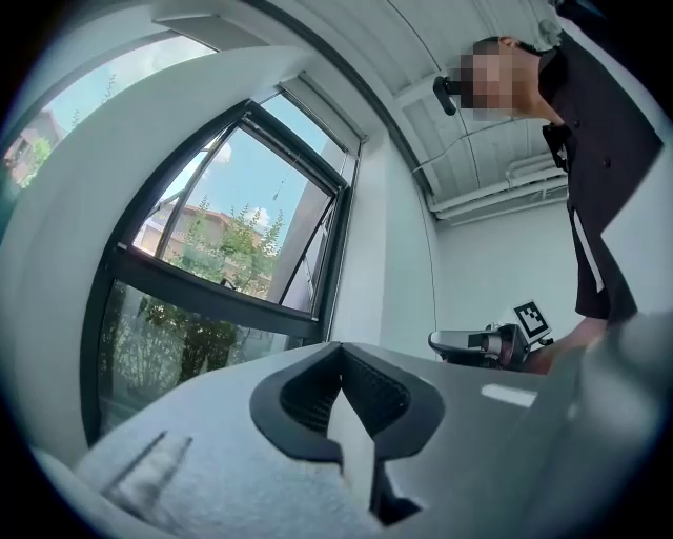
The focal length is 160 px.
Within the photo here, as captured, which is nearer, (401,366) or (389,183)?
(401,366)

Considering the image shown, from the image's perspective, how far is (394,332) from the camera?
1.728 ft

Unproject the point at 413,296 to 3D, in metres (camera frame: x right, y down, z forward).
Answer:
(0.381, 0.150, 0.727)

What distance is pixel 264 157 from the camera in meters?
0.659

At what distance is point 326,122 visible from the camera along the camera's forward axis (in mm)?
819

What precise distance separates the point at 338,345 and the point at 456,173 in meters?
2.189

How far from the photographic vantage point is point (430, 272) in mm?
1087

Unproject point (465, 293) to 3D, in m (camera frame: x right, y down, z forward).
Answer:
(1.371, 0.291, 1.403)

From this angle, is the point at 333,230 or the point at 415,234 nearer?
the point at 333,230

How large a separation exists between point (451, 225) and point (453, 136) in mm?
1042

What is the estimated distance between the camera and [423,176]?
1570 mm

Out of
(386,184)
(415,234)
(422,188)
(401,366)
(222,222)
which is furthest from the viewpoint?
(422,188)

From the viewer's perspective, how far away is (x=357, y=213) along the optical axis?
2.626 ft

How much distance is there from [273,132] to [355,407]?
37.00 inches

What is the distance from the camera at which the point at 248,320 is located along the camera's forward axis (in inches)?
17.25

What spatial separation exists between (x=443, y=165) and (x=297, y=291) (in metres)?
1.939

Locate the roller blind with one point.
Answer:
(324,106)

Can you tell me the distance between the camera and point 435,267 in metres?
1.282
